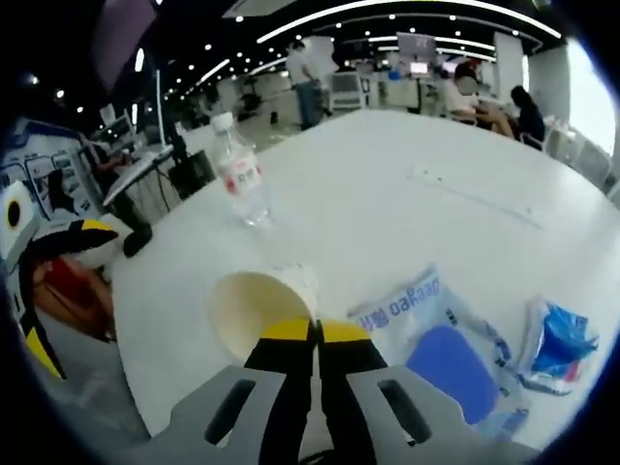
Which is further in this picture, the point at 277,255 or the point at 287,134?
the point at 287,134

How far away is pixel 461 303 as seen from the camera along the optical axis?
0.499 feet

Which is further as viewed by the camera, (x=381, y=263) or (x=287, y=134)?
(x=287, y=134)

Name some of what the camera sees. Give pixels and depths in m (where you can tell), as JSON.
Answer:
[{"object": "table", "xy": [387, 183], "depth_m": 0.341}, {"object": "cup", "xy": [253, 310], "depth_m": 0.115}, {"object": "smaller blue wrapper", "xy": [557, 347]}, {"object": "bottle", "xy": [238, 174], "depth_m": 0.259}, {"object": "clear packet", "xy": [436, 333]}]

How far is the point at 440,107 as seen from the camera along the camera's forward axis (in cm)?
192.3

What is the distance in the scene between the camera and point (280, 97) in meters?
3.980

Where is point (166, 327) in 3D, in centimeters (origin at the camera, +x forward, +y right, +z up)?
(19.4, -19.4, -13.0)

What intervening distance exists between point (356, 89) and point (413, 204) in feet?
8.362

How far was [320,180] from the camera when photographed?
39.1cm

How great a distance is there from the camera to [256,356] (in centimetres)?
7.2

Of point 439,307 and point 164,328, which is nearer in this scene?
point 439,307

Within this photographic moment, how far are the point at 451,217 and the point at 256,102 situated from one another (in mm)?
5442

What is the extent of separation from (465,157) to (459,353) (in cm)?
45.8

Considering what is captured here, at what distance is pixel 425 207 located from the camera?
0.905 feet

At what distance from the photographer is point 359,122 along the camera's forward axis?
2.278 ft

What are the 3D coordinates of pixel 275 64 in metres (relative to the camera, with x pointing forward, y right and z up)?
(3.857, -0.963, 4.110)

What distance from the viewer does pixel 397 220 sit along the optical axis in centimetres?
26.9

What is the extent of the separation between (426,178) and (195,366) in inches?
17.78
